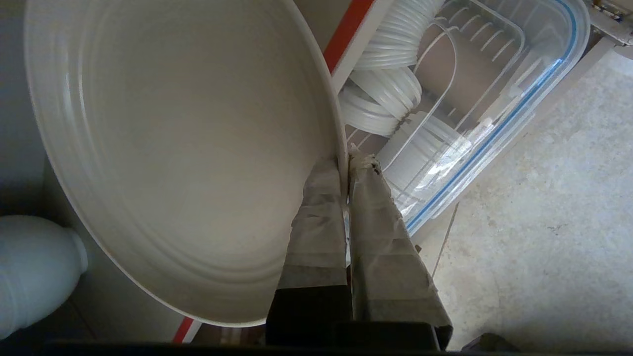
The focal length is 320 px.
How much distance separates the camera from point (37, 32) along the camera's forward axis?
0.17 meters

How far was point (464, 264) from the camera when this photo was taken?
0.63 meters

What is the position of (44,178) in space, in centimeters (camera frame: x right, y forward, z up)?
(-31.2, 36.0, 0.0)

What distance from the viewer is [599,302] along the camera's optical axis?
52.1 centimetres

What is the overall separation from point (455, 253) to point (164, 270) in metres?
0.58

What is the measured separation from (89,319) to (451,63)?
0.53 metres

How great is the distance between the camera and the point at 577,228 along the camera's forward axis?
0.52 metres

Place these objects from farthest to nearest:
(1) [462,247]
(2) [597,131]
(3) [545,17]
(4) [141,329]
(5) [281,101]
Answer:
(1) [462,247]
(2) [597,131]
(4) [141,329]
(3) [545,17]
(5) [281,101]

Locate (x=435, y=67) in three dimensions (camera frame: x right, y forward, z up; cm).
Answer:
(12.9, 35.0, 12.3)

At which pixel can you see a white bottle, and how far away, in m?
[34,267], 0.290 m

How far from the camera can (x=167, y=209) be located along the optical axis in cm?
20.9

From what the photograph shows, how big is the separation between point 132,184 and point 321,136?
0.470 feet

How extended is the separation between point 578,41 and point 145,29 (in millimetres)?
306

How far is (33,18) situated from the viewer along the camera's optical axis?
0.17 meters

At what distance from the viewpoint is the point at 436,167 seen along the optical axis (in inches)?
12.95

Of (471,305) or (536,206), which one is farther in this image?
(471,305)

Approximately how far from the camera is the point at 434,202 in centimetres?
33.0

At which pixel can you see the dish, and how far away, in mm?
[183, 149], 199 mm

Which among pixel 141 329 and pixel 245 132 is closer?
pixel 245 132
